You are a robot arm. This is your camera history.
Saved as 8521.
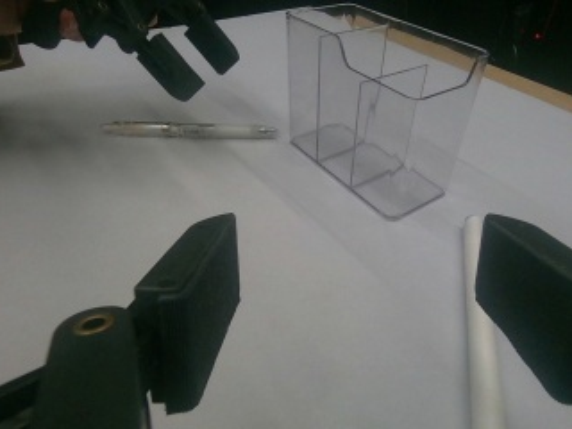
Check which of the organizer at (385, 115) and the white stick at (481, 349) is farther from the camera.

the organizer

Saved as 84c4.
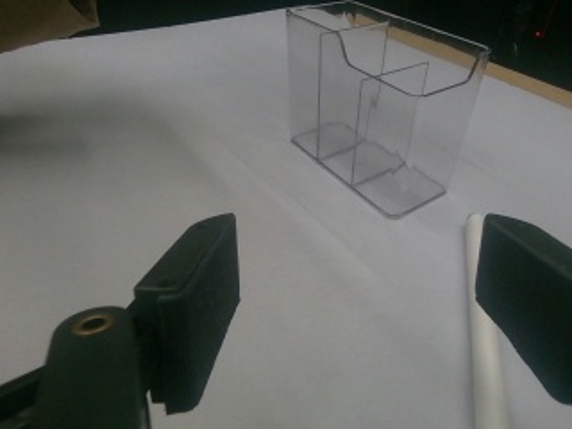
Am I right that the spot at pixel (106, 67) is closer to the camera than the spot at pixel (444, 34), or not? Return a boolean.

false

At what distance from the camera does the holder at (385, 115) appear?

8.5 in

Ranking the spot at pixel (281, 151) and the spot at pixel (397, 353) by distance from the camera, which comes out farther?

the spot at pixel (281, 151)

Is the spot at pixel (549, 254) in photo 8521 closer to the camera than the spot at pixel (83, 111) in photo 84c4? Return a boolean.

true

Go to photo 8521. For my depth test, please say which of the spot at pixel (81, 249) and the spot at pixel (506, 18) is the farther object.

the spot at pixel (506, 18)

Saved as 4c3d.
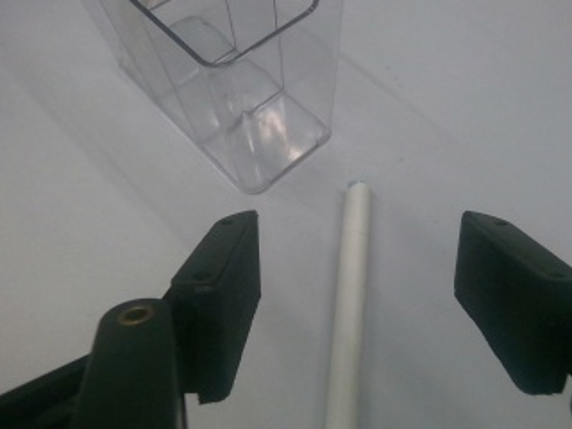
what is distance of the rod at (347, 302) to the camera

6.6 in

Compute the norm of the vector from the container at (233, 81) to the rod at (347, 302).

4.0 in

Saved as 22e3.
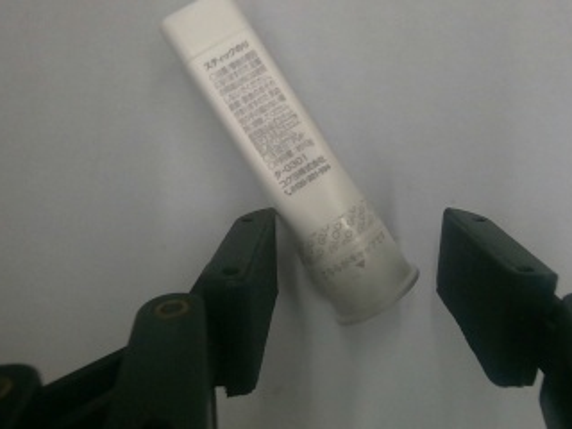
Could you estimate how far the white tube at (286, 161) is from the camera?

3.8 in

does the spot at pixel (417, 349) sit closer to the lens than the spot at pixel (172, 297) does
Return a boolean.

false

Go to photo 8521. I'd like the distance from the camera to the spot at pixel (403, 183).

9.2 in

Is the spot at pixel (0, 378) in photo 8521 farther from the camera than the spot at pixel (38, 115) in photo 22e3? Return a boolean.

true

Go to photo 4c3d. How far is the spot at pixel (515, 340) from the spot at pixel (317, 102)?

5.2 in

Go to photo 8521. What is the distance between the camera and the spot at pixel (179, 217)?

10.2 in

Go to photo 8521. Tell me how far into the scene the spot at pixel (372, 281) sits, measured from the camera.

8.5 in

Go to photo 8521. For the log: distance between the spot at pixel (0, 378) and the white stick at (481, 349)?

8.5 in

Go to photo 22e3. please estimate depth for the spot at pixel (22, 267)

4.5 in

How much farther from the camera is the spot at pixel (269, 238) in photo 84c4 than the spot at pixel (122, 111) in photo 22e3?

5.0 in

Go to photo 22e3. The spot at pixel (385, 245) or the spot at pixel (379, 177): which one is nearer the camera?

the spot at pixel (385, 245)

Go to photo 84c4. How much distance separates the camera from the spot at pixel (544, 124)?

13.8 in

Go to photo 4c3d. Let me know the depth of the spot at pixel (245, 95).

5.4 in

